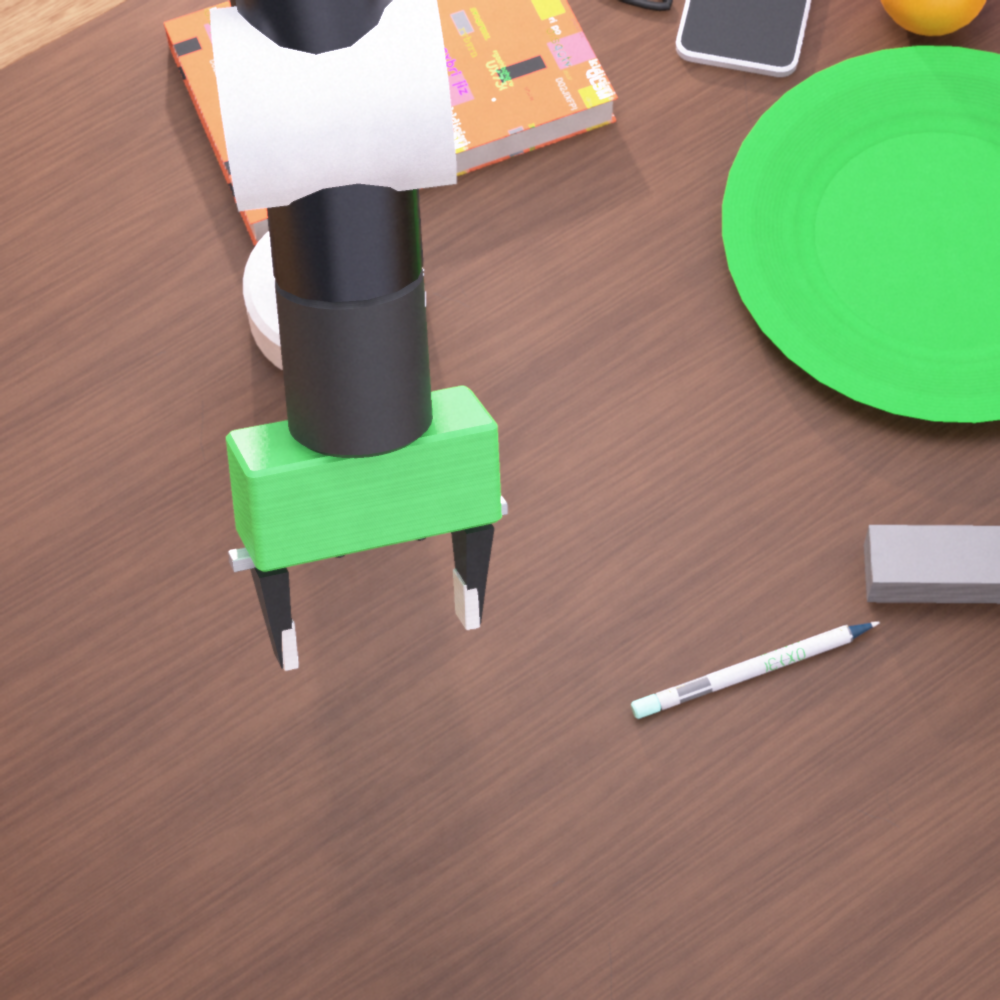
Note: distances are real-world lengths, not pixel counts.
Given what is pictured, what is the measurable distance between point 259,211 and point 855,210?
33.4 centimetres

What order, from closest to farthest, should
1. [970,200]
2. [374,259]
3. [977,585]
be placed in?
[374,259] → [977,585] → [970,200]

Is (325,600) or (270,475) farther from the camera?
(325,600)

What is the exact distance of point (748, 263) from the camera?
134.7 cm

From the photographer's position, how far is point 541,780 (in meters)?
1.226

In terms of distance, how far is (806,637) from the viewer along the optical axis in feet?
4.132

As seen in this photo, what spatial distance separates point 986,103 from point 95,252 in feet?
1.687

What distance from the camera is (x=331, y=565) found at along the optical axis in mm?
1282

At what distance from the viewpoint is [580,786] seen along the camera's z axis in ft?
4.016

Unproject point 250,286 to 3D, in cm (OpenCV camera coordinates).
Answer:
(-13.5, -11.5, 132.0)

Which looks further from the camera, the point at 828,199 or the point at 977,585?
the point at 828,199

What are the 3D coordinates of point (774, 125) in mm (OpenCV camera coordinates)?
(156, -213, 1388)

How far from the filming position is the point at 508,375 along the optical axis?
1333 millimetres

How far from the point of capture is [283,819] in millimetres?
1218

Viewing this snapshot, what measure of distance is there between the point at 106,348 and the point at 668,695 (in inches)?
14.53

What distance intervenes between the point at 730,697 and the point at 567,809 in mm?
103

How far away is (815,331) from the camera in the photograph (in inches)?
52.33

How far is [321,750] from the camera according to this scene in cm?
123.5

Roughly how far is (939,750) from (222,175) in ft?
1.702

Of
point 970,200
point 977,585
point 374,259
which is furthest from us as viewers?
point 970,200

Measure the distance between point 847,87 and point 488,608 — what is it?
0.381 meters

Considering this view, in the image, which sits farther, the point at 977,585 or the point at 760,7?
the point at 760,7

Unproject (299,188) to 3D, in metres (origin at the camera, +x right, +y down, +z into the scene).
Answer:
(-0.073, -0.113, 0.887)
